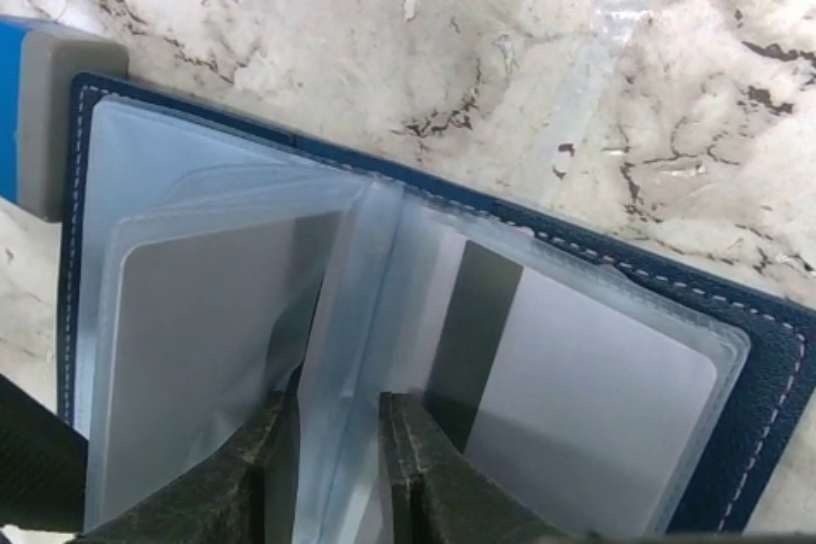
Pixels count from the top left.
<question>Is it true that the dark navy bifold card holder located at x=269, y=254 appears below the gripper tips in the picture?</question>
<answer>no</answer>
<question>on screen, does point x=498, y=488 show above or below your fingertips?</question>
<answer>below</answer>
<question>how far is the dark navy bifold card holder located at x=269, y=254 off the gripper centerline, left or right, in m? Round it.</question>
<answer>0.01 meters to the left</answer>
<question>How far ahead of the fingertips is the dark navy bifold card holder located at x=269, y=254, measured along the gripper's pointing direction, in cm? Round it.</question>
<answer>1 centimeter</answer>
